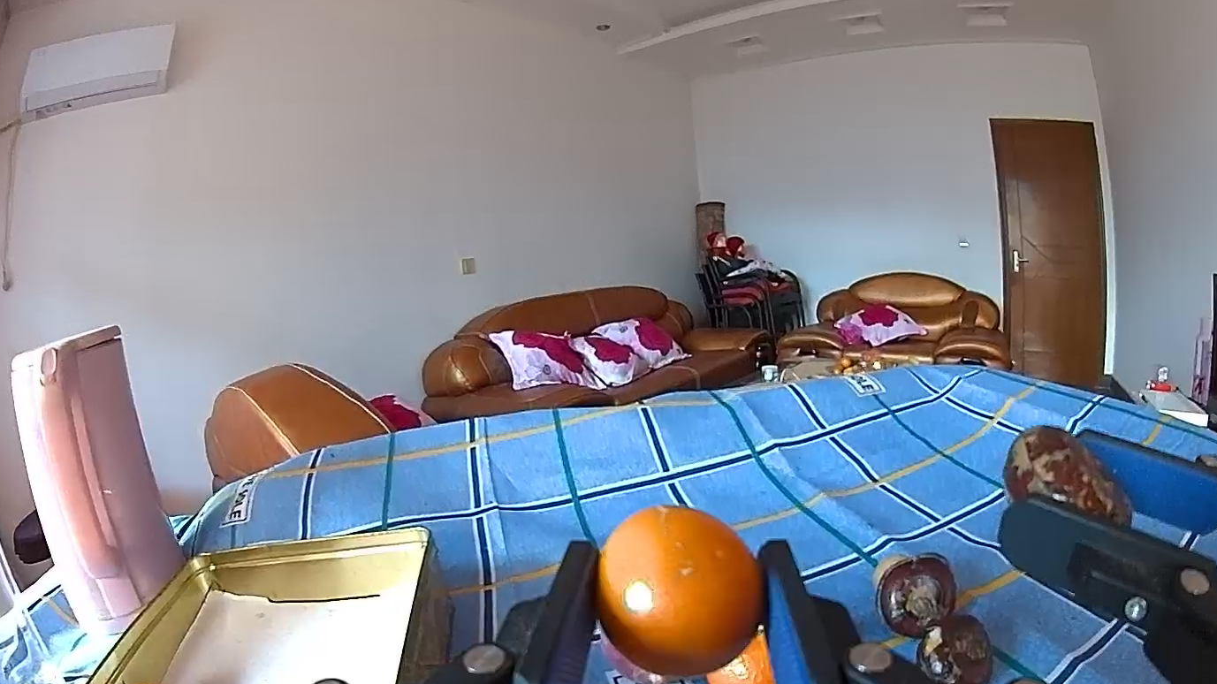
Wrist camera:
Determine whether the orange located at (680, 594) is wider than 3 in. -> no
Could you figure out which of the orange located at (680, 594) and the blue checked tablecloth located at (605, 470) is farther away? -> the blue checked tablecloth
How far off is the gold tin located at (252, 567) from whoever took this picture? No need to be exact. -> 11 in
